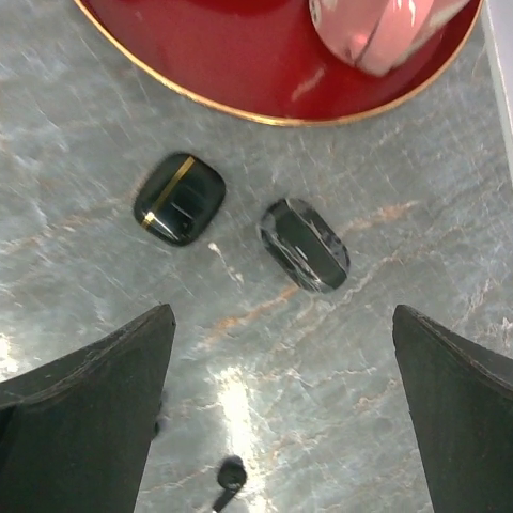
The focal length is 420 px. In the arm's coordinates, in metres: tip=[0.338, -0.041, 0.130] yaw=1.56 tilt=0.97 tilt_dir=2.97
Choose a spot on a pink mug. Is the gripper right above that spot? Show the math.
Pink mug: at (373, 34)
Spot straight below the gripper: (239, 306)
Error right in the picture ≈ 0.050 m
Error up in the picture ≈ 0.128 m
Picture right, in the arm's axes = (cos(yaw), sin(yaw)) = (cos(1.56), sin(1.56)) = (0.011, 1.000)
Picture up, in the arm's axes = (-sin(yaw), cos(yaw)) = (-1.000, 0.011)
Move = error right × picture right + error up × picture up = 0.050 × (0.011, 1.000) + 0.128 × (-1.000, 0.011) = (-0.127, 0.051) m
New position = tip + move = (0.338, -0.041) + (-0.127, 0.051) = (0.211, 0.010) m
Length of the move = √((-0.127)² + 0.051²) = 0.137 m
Lined up (within 0.02 m)? 0.137 ≥ 0.02, so no
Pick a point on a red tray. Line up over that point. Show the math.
Red tray: at (250, 59)
Spot straight below the gripper: (239, 306)
Error right in the picture ≈ 0.005 m
Error up in the picture ≈ 0.161 m
Picture right, in the arm's axes = (cos(yaw), sin(yaw)) = (cos(1.56), sin(1.56)) = (0.011, 1.000)
Picture up, in the arm's axes = (-sin(yaw), cos(yaw)) = (-1.000, 0.011)
Move = error right × picture right + error up × picture up = 0.005 × (0.011, 1.000) + 0.161 × (-1.000, 0.011) = (-0.161, 0.007) m
New position = tip + move = (0.338, -0.041) + (-0.161, 0.007) = (0.177, -0.034) m
Length of the move = √((-0.161)² + 0.007²) = 0.161 m
Lined up before moving (within 0.02 m)? 0.161 ≥ 0.02, so no
